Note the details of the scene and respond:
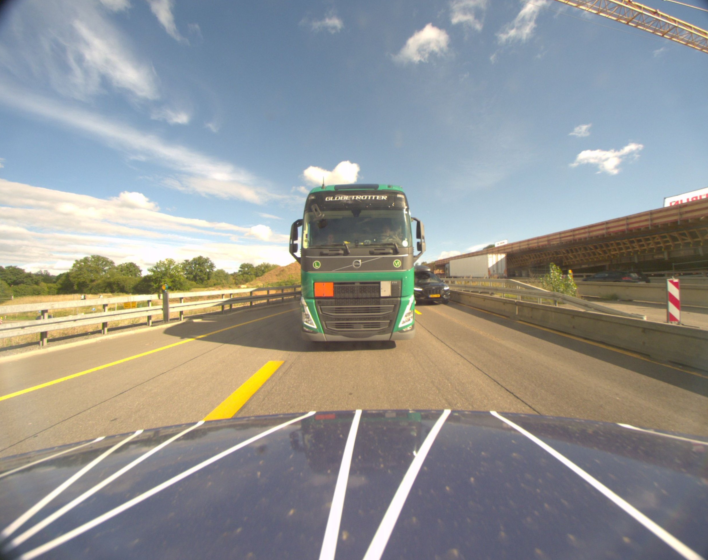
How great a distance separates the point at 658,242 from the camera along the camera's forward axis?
76.9ft

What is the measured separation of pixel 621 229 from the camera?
74.9 ft

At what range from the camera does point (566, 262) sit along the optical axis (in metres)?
34.0

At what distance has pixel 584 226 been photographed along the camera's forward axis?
26.6 meters

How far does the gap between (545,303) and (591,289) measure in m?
4.81

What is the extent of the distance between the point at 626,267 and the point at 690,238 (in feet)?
16.4

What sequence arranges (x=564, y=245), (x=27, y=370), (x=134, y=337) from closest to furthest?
(x=27, y=370), (x=134, y=337), (x=564, y=245)

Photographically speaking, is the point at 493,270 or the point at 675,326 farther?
the point at 493,270

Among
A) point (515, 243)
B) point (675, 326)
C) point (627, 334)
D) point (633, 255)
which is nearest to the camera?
point (627, 334)

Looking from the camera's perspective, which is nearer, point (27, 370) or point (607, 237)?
point (27, 370)

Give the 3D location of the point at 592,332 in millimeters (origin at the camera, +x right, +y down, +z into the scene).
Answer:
(5030, 1093, 5421)

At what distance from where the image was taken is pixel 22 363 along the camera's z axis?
19.3 feet

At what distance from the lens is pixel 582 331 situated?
5.68 metres

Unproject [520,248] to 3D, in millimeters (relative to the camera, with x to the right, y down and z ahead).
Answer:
(23710, -4545, 36764)

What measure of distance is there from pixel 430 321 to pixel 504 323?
7.65 ft

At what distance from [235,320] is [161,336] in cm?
308

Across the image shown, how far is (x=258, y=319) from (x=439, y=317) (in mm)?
7437

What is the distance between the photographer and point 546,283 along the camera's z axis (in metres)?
12.3

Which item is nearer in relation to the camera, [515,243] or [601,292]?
[601,292]

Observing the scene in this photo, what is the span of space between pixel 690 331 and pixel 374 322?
8161 millimetres

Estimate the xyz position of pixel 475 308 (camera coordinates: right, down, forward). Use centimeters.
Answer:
(522, 122, 1112)

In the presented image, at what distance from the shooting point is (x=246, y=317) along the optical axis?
12.2m

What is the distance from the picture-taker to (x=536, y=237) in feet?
110
